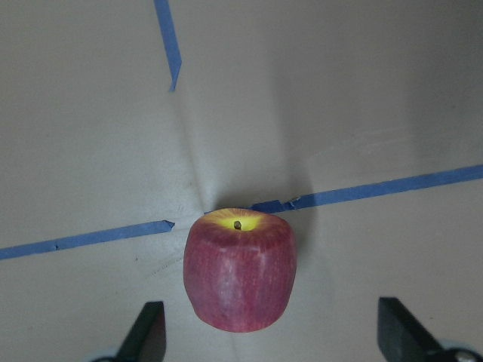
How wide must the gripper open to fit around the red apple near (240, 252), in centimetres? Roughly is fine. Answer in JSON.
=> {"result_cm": 7}
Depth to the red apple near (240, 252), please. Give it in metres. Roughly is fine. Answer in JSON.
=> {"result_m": 0.20}
